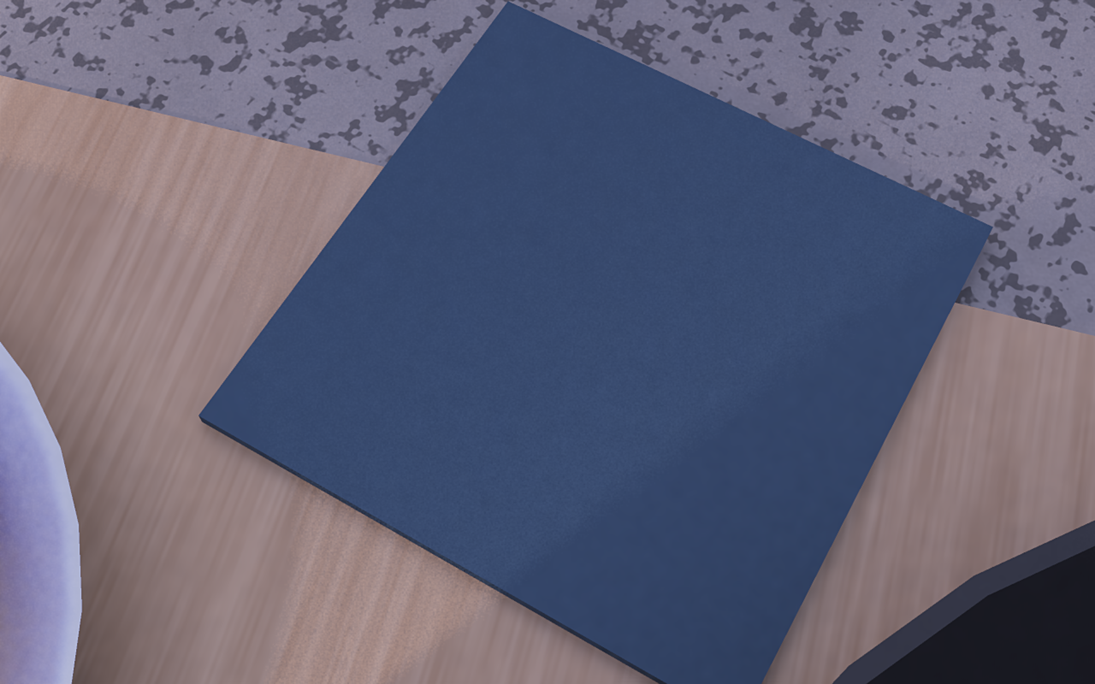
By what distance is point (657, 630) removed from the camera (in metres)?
0.219

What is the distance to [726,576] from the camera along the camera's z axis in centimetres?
22.3

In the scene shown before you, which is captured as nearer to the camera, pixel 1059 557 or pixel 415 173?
pixel 1059 557

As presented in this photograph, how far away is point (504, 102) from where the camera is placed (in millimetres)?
263

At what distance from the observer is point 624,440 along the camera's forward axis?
233 millimetres

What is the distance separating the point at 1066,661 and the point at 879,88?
0.399ft

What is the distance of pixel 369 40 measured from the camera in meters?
0.274

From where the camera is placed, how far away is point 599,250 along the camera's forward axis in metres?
0.249

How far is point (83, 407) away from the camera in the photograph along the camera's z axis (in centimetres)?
23.8

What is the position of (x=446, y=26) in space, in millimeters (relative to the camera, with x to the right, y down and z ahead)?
(-20, -63, 276)

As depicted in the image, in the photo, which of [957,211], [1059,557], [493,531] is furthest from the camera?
[957,211]

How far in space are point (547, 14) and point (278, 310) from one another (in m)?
0.084

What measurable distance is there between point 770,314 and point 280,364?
8.6cm

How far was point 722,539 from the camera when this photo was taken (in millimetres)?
226

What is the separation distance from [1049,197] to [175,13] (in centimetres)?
17.4

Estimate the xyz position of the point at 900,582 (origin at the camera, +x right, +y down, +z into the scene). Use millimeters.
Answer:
(58, 39, 226)

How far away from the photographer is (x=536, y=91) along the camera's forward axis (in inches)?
10.39

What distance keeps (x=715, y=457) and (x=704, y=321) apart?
0.025 metres

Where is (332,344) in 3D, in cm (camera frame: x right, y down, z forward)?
(-3.7, 0.0, 24.1)

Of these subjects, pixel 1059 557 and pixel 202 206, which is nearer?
pixel 1059 557

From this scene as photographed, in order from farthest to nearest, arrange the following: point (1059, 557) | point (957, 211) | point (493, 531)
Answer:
point (957, 211)
point (493, 531)
point (1059, 557)

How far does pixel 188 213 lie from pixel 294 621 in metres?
0.080
